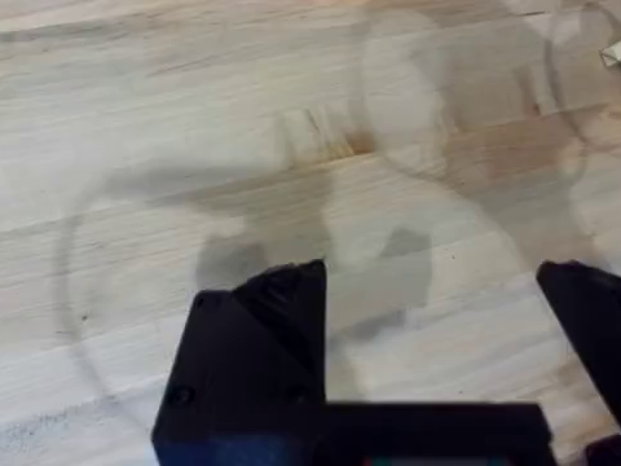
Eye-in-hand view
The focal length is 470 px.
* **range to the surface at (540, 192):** 0.427 metres
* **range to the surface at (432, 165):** 0.407 metres
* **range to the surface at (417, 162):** 0.405 metres
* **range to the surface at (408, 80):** 0.401 metres
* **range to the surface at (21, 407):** 0.355 metres
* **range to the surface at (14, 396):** 0.354 metres
